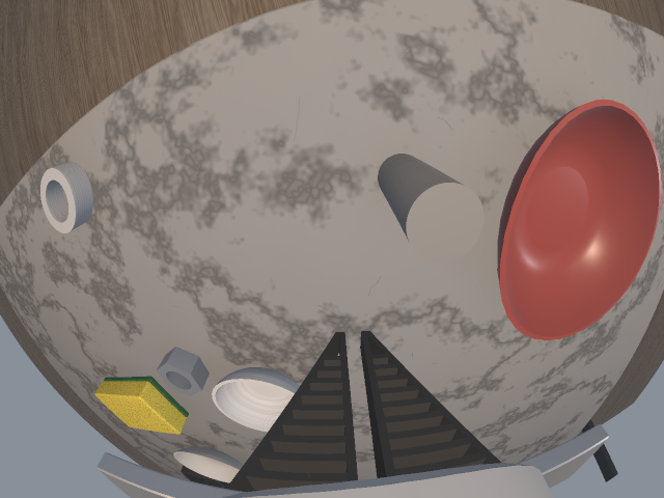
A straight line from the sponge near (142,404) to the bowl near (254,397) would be 12.4 centimeters long.
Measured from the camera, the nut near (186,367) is 19.1 centimeters away.
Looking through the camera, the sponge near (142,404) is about 20.6 centimeters away.
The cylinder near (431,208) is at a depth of 7.7 centimeters.
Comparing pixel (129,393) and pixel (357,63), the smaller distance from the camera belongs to pixel (357,63).
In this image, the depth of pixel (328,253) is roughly 16.0 centimeters.
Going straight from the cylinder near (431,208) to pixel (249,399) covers 22.6 centimeters.
